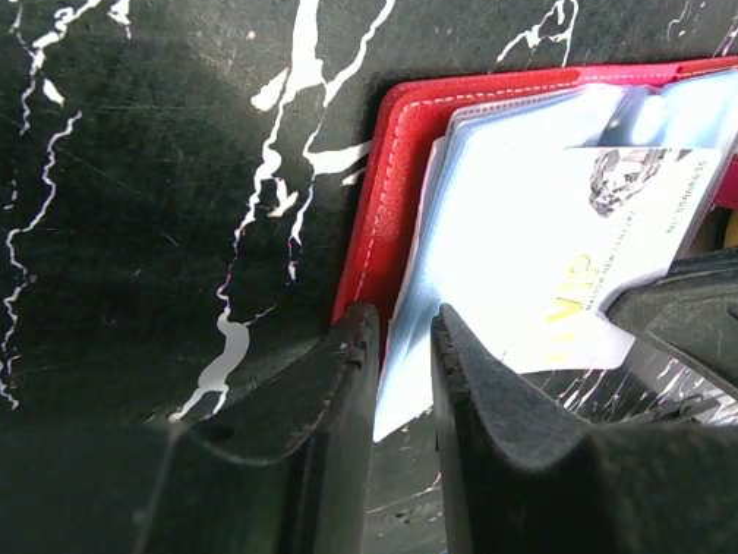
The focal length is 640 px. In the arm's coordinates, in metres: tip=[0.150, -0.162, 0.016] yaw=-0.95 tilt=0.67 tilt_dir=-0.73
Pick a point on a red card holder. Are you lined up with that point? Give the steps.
Red card holder: at (419, 103)
Where the gripper would land if lowered straight down: (400, 305)
Offset right in the picture ≈ 0.007 m
Offset up in the picture ≈ 0.051 m
Picture right, in the arm's axes = (cos(yaw), sin(yaw)) = (cos(-0.95), sin(-0.95)) = (0.582, -0.813)
Picture up, in the arm's axes = (-sin(yaw), cos(yaw)) = (0.813, 0.582)
Move = offset right × picture right + offset up × picture up = 0.007 × (0.582, -0.813) + 0.051 × (0.813, 0.582) = (0.046, 0.024) m
New position = tip + move = (0.150, -0.162) + (0.046, 0.024) = (0.196, -0.138) m
Length of the move = √(0.046² + 0.024²) = 0.052 m
Lined up (within 0.02 m)? 0.052 ≥ 0.02, so no
